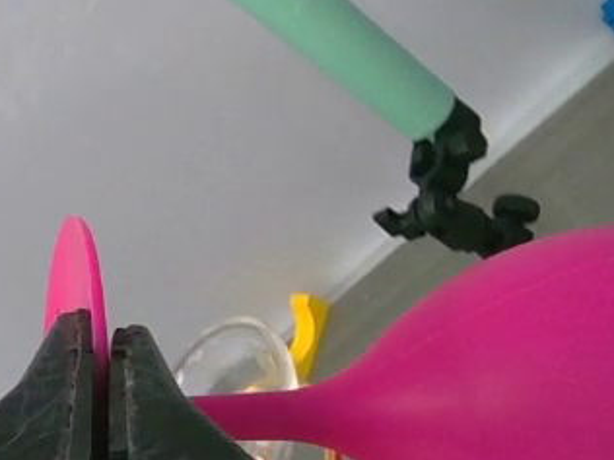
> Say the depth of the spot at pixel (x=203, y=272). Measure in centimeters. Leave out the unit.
73.7
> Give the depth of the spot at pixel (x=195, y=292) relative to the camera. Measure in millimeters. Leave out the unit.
752
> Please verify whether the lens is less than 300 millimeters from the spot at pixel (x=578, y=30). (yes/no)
no
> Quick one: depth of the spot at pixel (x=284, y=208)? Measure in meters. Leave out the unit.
0.711
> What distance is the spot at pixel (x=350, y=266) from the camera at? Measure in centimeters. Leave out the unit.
75.6
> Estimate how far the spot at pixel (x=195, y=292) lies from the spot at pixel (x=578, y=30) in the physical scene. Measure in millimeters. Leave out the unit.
363
